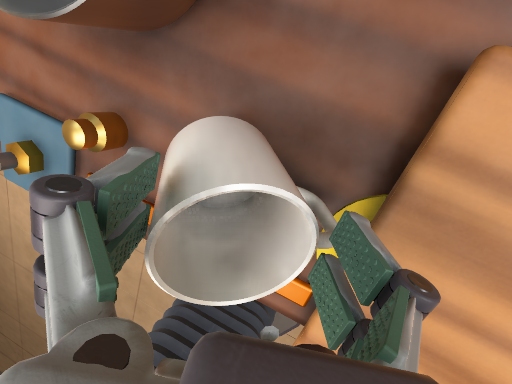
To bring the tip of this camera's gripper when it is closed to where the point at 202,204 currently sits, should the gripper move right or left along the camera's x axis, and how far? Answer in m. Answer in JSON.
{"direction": "left", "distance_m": 0.039}

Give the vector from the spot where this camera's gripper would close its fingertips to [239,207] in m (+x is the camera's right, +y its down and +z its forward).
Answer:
(-0.007, -0.006, 0.089)

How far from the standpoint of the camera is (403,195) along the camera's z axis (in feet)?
0.540

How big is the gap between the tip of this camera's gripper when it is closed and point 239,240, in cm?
6.3

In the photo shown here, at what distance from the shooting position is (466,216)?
0.509 ft

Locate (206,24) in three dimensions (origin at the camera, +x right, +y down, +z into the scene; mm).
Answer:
(-38, -129, 197)

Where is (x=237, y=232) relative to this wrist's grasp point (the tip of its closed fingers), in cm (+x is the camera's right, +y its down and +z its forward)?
(-0.8, 1.3, 6.7)

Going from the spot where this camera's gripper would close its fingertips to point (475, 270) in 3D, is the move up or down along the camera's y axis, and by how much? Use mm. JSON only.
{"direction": "down", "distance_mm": 31}

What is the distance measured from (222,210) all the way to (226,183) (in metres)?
0.119

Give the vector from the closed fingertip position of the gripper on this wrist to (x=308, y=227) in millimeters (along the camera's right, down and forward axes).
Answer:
(36, 0, 4)

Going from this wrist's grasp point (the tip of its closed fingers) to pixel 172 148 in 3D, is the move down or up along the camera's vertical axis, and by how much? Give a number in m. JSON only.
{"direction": "up", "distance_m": 0.048}

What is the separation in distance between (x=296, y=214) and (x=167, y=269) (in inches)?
3.21

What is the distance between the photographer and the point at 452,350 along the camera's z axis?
0.609ft

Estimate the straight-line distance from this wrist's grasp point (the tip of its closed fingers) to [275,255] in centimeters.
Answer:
4.8

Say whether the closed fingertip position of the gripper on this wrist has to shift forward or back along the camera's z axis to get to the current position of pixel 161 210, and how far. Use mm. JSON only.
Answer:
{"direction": "back", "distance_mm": 20}

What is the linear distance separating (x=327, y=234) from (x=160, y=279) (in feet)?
0.335

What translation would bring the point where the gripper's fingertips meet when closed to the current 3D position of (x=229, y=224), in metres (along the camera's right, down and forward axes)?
(-0.015, 0.007, 0.075)

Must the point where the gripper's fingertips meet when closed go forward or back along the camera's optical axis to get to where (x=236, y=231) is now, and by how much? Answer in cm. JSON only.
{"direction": "forward", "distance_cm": 6.8}

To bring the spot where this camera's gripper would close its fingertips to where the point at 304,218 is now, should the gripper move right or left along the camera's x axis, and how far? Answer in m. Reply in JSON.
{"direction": "right", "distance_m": 0.034}

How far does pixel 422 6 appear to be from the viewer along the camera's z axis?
15.4 cm
